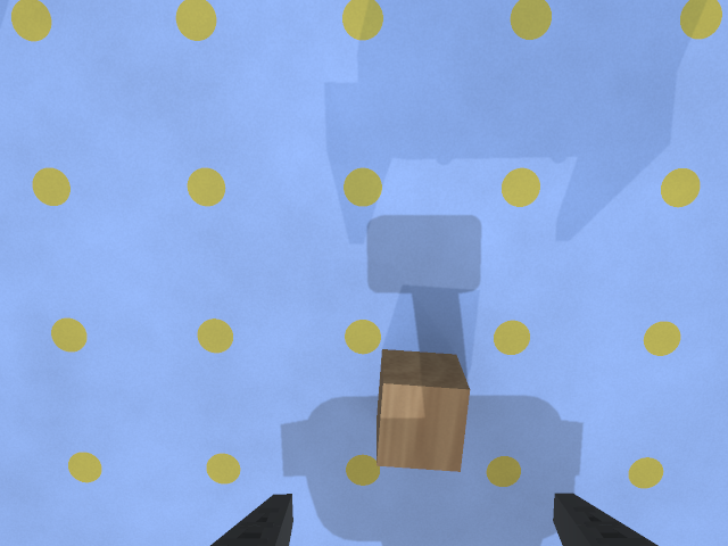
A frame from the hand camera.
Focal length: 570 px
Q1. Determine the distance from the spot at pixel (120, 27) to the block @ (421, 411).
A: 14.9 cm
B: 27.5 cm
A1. A

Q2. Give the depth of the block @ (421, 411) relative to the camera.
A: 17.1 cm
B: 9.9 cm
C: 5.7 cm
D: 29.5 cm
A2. A

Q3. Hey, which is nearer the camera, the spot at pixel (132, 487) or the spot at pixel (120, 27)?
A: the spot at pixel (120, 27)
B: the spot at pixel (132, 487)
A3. A

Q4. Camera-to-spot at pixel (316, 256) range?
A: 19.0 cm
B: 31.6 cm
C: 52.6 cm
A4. A

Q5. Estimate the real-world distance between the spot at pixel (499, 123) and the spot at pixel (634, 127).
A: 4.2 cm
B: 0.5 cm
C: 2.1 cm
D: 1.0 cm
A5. A

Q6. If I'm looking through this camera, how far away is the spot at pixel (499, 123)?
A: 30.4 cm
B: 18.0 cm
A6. B

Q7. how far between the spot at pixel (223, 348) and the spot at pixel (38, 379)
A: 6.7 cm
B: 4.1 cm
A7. A

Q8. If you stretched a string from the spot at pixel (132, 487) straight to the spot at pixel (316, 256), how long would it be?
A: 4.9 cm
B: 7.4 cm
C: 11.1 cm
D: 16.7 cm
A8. C

